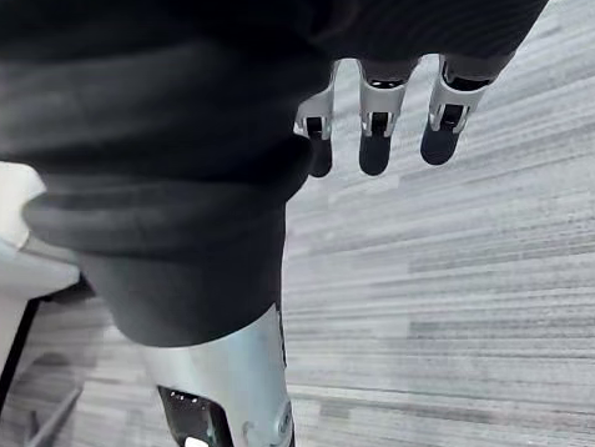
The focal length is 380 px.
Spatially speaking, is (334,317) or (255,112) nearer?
(255,112)

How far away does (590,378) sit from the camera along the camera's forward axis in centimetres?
50.9

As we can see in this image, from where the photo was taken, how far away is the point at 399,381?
26.50 inches

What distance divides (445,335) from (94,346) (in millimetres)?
1291

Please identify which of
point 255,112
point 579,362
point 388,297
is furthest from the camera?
point 388,297

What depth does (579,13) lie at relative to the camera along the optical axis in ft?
2.430

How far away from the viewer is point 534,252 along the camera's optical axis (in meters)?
0.620

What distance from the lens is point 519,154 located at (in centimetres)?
70.4

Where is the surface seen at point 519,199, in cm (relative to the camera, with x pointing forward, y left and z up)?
(67.0, -40.4, 4.5)

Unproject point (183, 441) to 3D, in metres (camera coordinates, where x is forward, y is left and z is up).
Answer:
(0.073, 0.022, -0.043)

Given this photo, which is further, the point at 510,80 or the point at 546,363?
the point at 510,80

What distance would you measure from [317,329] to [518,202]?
480 mm

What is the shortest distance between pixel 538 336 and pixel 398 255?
0.292 m

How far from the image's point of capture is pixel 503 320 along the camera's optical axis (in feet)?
1.996

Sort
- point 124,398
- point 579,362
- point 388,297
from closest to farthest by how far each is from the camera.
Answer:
point 579,362
point 388,297
point 124,398

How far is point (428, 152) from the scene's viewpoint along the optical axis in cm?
18.0

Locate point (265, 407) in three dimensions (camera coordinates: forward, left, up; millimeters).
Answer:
(74, 7, -37)

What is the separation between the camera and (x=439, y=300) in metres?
0.688

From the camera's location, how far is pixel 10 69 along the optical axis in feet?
0.156

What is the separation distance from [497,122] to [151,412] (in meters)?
1.155

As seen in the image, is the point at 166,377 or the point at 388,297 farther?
the point at 388,297

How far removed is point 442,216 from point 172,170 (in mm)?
764

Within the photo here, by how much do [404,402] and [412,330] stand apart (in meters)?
0.130
